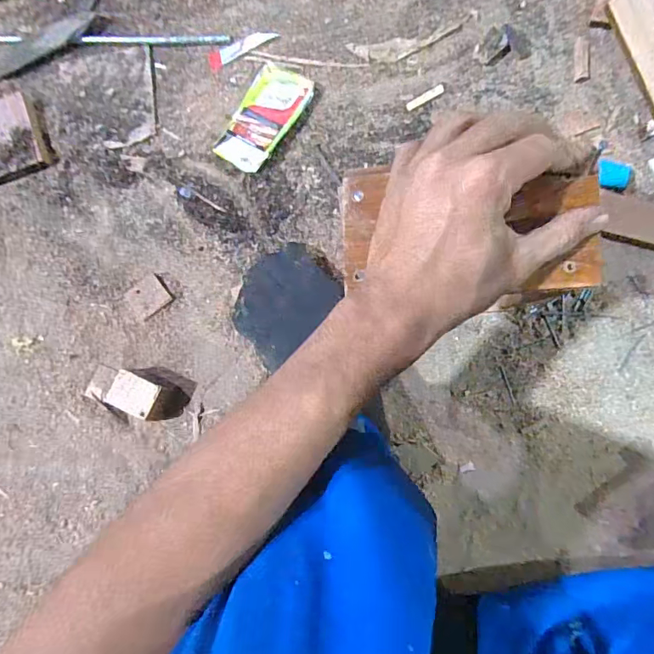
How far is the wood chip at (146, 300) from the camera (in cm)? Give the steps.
Edge pixels: (128, 310), (166, 284)
Physical span: about 4.7 cm
Span in pixels = sqrt((166 - 128)^2 + (310 - 284)^2) = 46 px
Focal length: about 480 px
Distance = focal length * physical span / span in pixels = 480 * 4.7 / 46 = 49.0 cm
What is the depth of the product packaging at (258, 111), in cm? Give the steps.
Edge pixels: (293, 72), (235, 167)
Physical span: about 11.3 cm
Span in pixels = sqrt((293 - 235)^2 + (167 - 72)^2) = 111 px
Distance = focal length * physical span / span in pixels = 480 * 11.3 / 111 = 48.9 cm
